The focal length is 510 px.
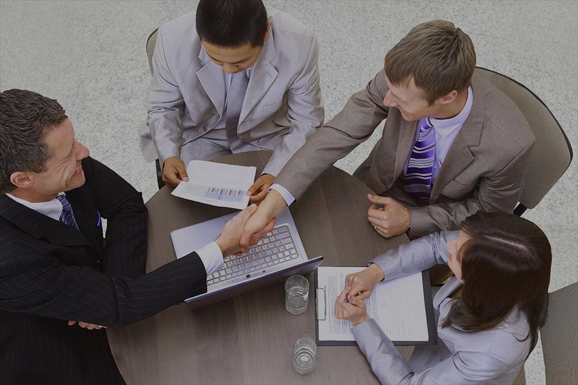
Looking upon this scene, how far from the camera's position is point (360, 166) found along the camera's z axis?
2.29 m

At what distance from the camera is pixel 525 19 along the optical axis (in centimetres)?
347

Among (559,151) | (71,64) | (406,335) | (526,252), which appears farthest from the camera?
(71,64)

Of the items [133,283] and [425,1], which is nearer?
[133,283]

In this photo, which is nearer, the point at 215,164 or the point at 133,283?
the point at 133,283

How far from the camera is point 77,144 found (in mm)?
1582

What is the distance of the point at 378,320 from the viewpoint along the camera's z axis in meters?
1.57

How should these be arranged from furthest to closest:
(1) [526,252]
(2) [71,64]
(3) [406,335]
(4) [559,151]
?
(2) [71,64] > (4) [559,151] > (3) [406,335] > (1) [526,252]

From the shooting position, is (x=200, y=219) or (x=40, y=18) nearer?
(x=200, y=219)

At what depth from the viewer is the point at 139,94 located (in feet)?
10.3

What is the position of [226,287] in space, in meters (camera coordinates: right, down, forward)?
(-0.17, 0.26, 1.41)

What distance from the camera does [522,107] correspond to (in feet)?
6.24

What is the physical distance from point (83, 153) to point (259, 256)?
0.64m

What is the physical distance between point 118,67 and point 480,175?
238cm

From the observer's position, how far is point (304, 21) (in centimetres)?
345

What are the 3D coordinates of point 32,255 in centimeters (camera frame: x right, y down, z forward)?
(-69, 17, 139)

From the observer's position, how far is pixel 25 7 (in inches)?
136

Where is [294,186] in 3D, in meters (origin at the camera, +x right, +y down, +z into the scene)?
(0.02, -0.02, 1.78)

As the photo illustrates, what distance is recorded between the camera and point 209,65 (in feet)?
6.60

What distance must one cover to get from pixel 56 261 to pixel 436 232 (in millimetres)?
1188

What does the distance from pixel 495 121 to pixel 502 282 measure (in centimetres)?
62

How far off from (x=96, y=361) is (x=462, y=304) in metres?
1.18

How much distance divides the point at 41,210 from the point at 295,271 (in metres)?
0.78
